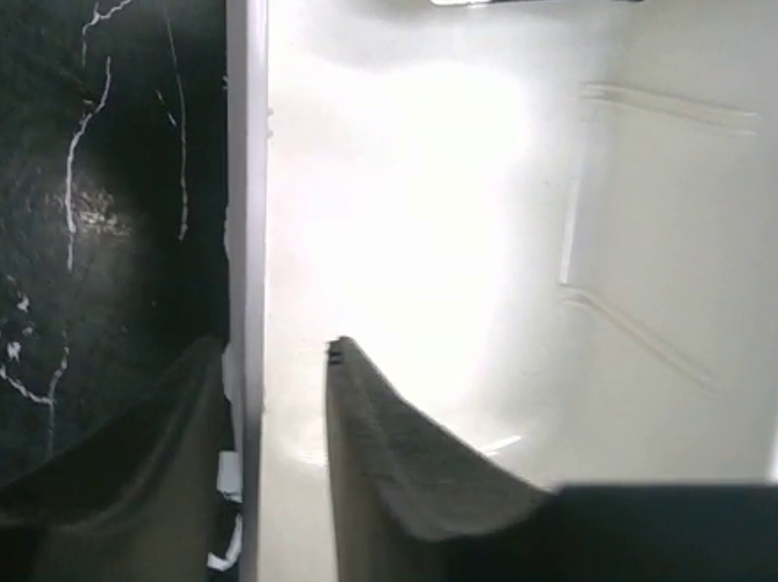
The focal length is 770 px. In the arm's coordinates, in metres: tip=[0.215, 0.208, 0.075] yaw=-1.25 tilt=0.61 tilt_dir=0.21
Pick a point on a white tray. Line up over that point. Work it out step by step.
White tray: at (537, 194)
Spot straight below the gripper: (256, 281)
Offset right in the image ≈ 0.073 m
Offset up in the image ≈ 0.021 m
Image right, in the arm's axes = (cos(yaw), sin(yaw)) = (cos(-1.25), sin(-1.25)) = (0.315, -0.949)
Image up, in the arm's axes = (-sin(yaw), cos(yaw)) = (0.949, 0.315)
Move = offset right · image right + offset up · image up = 0.073 · (0.315, -0.949) + 0.021 · (0.949, 0.315) = (0.043, -0.063) m
New position = tip + move = (0.215, 0.208) + (0.043, -0.063) = (0.258, 0.145) m
Length of the move = √(0.043² + (-0.063)²) = 0.076 m
Already lined up (within 0.02 m)? 0.076 ≥ 0.02, so no
